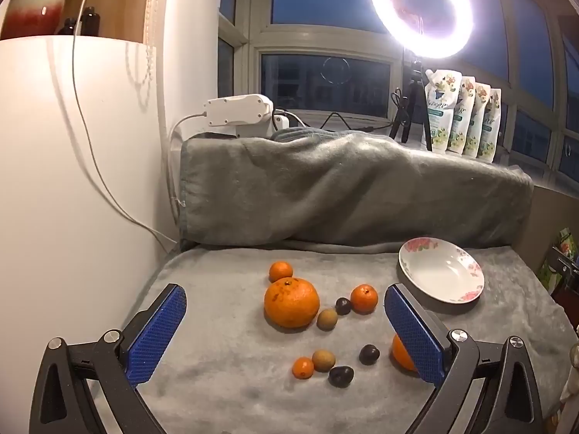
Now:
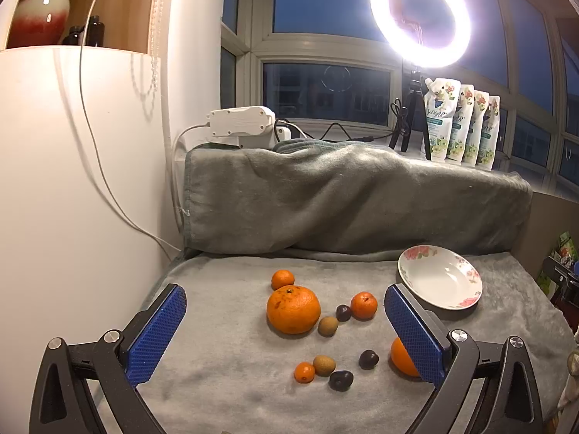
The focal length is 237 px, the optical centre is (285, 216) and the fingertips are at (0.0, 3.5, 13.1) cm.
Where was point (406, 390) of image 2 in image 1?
[408, 385]
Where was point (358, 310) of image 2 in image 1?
[359, 303]
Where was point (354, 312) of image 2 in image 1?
[355, 305]
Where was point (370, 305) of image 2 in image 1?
[371, 298]
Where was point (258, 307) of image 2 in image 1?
[256, 299]
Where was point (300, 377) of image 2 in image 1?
[298, 372]
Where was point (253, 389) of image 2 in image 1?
[250, 385]
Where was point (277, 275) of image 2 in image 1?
[275, 266]
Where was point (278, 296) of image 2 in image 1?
[276, 288]
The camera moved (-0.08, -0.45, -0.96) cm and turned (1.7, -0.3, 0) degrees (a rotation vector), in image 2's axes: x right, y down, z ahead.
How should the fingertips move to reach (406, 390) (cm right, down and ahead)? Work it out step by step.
In image 1: (408, 385)
Lens distortion: too large to triangulate
Depth by eye ≈ 19.8 cm
Right of the camera ≈ 14.4 cm
Down from the camera ≈ 20.7 cm
From the fingertips = (right, down, depth) - fingertips = (14.4, 20.7, 19.8) - (0.0, 3.5, 13.1) = (14.4, 17.2, 6.7) cm
Between the fingers? no
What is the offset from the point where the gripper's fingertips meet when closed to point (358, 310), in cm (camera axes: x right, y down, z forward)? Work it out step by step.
In image 1: (359, 303)
Lens distortion: small
With the camera's turn undone = (359, 303) rotated by (-1.7, 0.3, 0) degrees = (361, 311)
Parallax in x = 361 - 358 = 3 px, too small to triangulate
Depth by eye ≈ 30.8 cm
Right of the camera ≈ 10.4 cm
Down from the camera ≈ 13.3 cm
From the fingertips = (right, down, depth) - fingertips = (10.4, 13.3, 30.8) - (0.0, 3.5, 13.1) = (10.4, 9.8, 17.7) cm
Between the fingers? no
